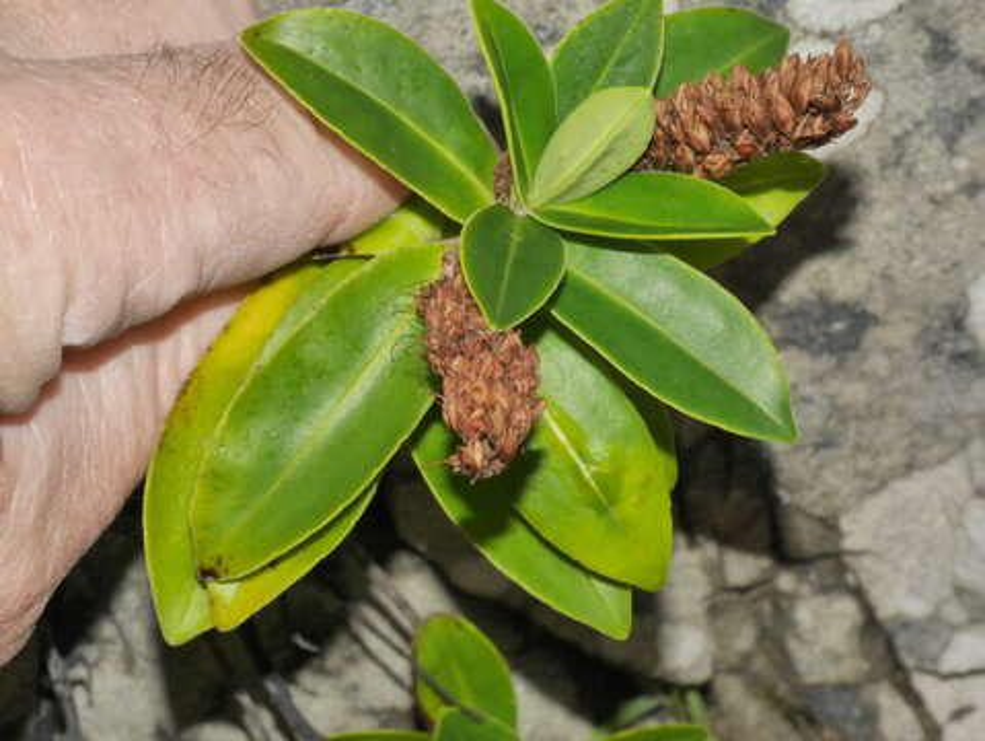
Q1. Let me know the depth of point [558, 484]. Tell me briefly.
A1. The picture puts point [558, 484] at a depth of 12.0 in.

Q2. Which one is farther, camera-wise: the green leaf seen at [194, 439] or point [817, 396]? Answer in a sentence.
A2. Of the green leaf seen at [194, 439] and point [817, 396], the one farther from the camera is point [817, 396].

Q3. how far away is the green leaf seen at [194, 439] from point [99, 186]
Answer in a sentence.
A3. The 3D distance between point [99, 186] and the green leaf seen at [194, 439] comes to 2.0 in.

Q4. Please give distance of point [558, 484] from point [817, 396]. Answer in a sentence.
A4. A string stretched from point [558, 484] to point [817, 396] would measure 4.3 in.

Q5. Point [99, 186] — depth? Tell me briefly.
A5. The depth at point [99, 186] is 10.5 in.

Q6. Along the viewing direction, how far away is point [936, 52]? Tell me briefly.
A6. Measured from the camera, point [936, 52] is 14.1 in away.

